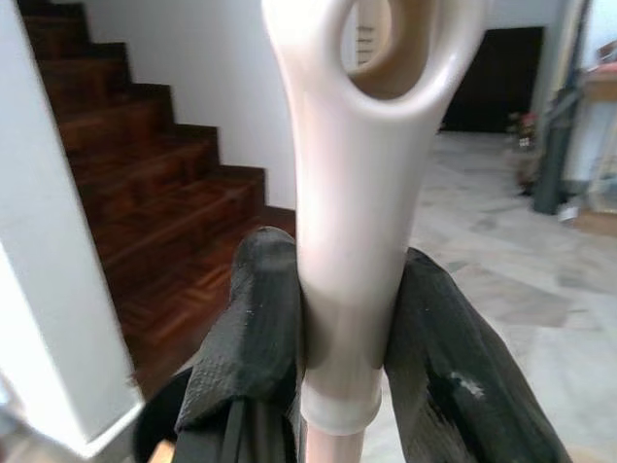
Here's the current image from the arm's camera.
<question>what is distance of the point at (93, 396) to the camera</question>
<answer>81.4 centimeters</answer>
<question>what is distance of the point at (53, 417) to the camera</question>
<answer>84.4 centimeters</answer>
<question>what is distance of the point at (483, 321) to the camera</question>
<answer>6.9 centimeters</answer>
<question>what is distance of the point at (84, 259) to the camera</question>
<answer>75.1 centimeters</answer>
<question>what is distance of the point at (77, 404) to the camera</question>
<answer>78.5 centimeters</answer>
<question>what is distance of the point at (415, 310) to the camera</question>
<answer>7.2 centimeters</answer>
